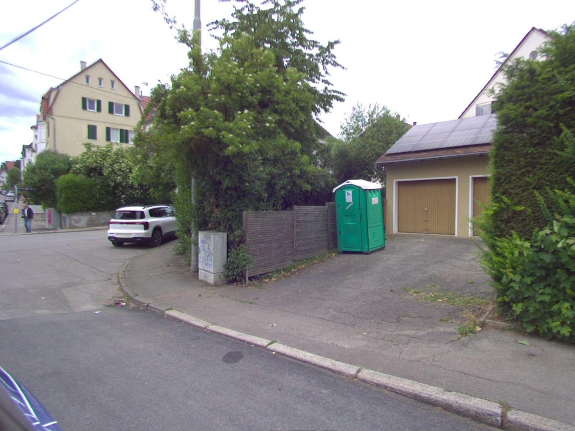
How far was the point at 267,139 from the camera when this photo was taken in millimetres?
7478

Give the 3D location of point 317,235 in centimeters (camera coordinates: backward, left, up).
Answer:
(-1040, -90, -55)

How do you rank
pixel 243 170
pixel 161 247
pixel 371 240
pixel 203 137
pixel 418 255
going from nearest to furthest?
pixel 203 137, pixel 243 170, pixel 418 255, pixel 371 240, pixel 161 247

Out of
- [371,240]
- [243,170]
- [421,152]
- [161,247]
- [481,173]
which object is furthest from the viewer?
[161,247]

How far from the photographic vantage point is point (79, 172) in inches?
1056

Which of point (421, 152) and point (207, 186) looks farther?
point (421, 152)

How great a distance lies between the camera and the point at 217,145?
7.09m

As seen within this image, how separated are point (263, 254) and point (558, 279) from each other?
571 centimetres

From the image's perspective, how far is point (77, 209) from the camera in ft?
84.0

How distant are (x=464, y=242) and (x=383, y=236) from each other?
2758mm

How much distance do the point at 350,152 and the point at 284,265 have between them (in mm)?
14101

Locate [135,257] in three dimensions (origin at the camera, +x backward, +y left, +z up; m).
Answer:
(-12.43, 5.15, -1.39)

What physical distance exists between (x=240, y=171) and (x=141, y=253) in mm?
7487

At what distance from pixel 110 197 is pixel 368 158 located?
18818 millimetres

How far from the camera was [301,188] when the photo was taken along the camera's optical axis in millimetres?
9204

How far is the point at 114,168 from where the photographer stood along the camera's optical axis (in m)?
26.4

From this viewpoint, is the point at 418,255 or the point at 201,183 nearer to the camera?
the point at 201,183

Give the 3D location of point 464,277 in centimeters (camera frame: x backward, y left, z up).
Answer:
(-699, -354, -120)

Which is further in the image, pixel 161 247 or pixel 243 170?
pixel 161 247

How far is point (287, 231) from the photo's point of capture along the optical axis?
30.0 feet

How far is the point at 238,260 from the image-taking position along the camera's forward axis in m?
7.53

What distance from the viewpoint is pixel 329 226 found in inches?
433

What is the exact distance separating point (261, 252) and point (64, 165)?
2396 centimetres
